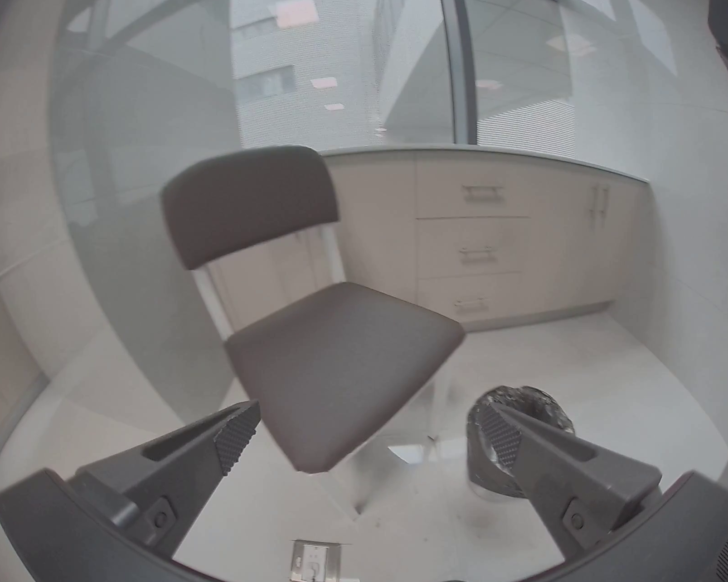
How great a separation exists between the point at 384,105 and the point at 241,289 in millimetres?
1076

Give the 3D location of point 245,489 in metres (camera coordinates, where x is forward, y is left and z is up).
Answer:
(0.514, 0.351, -0.588)

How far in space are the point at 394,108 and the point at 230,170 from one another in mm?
962

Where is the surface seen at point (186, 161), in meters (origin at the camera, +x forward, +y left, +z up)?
(0.663, 0.653, 0.474)

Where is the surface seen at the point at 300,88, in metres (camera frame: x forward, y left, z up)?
(0.910, 0.312, 0.999)

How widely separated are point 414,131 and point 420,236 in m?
0.661

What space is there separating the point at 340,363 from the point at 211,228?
34.9cm

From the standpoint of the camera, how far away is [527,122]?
93.4cm

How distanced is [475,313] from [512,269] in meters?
0.240

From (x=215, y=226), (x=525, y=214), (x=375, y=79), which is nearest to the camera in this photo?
(x=215, y=226)

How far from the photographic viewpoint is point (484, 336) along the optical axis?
1.026m

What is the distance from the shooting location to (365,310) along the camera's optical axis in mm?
510

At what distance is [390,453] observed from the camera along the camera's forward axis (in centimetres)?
61.6

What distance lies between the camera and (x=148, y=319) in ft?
1.673

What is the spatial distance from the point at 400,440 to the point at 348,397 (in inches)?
18.93

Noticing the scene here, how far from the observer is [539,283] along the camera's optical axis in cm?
87.6

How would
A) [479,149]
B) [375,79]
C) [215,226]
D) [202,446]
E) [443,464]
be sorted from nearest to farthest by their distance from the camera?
1. [202,446]
2. [215,226]
3. [443,464]
4. [479,149]
5. [375,79]

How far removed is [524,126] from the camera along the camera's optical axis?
94.8 centimetres

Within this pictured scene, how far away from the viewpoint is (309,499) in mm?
503

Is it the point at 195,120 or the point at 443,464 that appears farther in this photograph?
the point at 195,120

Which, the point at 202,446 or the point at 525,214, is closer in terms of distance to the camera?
the point at 202,446

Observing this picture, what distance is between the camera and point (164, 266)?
1.937ft

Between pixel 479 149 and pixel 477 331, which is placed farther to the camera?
pixel 477 331
